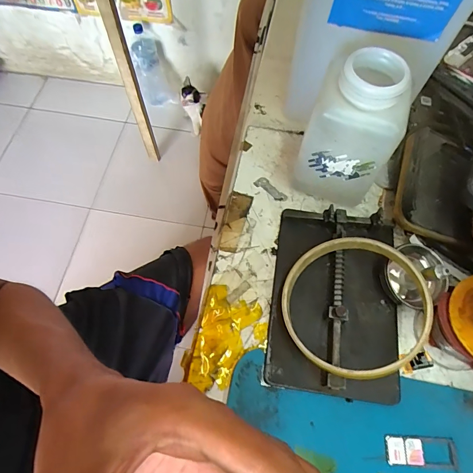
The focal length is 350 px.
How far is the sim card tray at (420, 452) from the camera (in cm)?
19.3
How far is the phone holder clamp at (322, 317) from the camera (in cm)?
22.1
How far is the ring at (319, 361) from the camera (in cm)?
20.9
